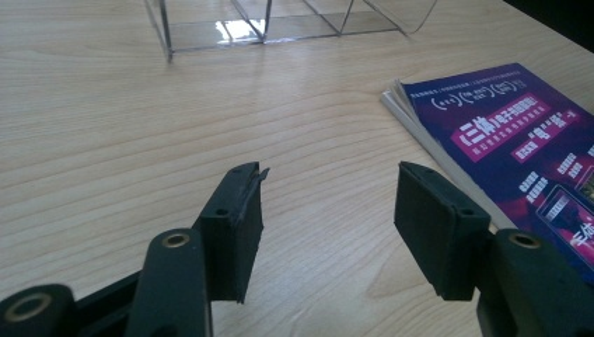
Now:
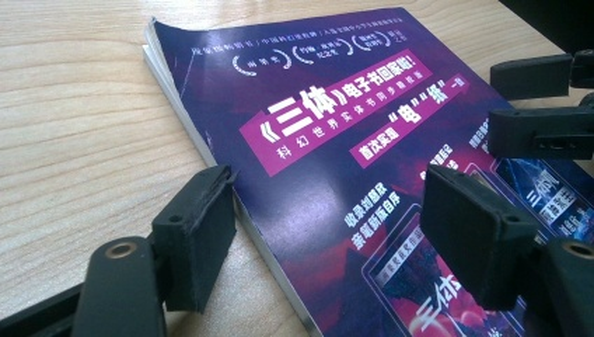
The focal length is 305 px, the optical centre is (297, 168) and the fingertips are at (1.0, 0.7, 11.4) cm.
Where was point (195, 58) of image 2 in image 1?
[414, 99]
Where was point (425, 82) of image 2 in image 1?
[547, 113]
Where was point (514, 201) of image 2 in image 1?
out of view
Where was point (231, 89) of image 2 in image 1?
[438, 116]
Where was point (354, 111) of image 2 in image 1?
[506, 131]
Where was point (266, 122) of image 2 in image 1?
[462, 135]
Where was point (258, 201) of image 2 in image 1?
[472, 174]
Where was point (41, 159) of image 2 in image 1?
[353, 152]
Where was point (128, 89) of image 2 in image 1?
[376, 117]
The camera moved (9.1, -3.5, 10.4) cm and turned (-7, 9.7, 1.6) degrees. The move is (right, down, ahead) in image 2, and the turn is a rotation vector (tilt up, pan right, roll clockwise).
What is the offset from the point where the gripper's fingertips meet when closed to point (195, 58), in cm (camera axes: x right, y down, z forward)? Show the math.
Same point in image 1: (414, 99)
Lens distortion: small
With the camera's turn undone = (414, 99) rotated by (7, -9.7, -1.6) degrees = (358, 60)
Shift in x = 358 - 195 = 163 px
Pixels from centre = 358 - 297 = 61 px
Depth = (focal length · move right - pixels from centre · move ahead) / shift = (305 · 9.1 - 61 · 10.4) / 163 = (2775.5 - 634.4) / 163 = 2141.1 / 163 = 13.1 cm
Right of the camera = (x - centre x) · depth / focal length = (195 - 297) · 13.1 / 305 = -4.4 cm
Down from the camera = (y - centre y) · depth / focal length = (58 - 168) · 13.1 / 305 = -4.7 cm
Offset = (right, down, depth) - fingertips = (-4.4, -4.7, 13.1) - (1.0, 0.7, 11.4) = (-5.4, -5.4, 1.7) cm
If I closed now, would that point be between the fingertips? no
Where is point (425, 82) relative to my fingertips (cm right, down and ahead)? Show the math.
Same point in image 1: (547, 113)
Lens distortion: too large to triangulate
Depth by eye ≈ 17.7 cm
Right of the camera = (x - centre x) · depth / focal length = (425 - 297) · 17.7 / 305 = 7.4 cm
Down from the camera = (y - centre y) · depth / focal length = (82 - 168) · 17.7 / 305 = -5.0 cm
Offset = (right, down, depth) - fingertips = (7.4, -5.0, 17.7) - (1.0, 0.7, 11.4) = (6.4, -5.7, 6.3) cm
If I closed now, would that point be between the fingertips? no
